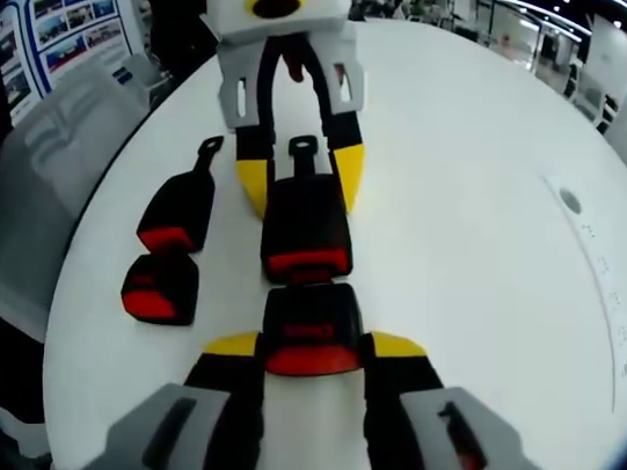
From where the picture was taken, the point at column 395, row 310 is about 13 cm away.
Between the point at column 140, row 308 and the point at column 335, row 417, the distance is 13 cm.
By my estimate, the point at column 491, row 118 is 25 cm from the camera.
As the crow flies, the point at column 395, row 310 to the point at column 408, row 164 is 13 cm.
From where the picture was taken, the point at column 140, row 308 is about 12 cm away.
The distance from the camera to the point at column 115, row 343 comes out to 13 cm.
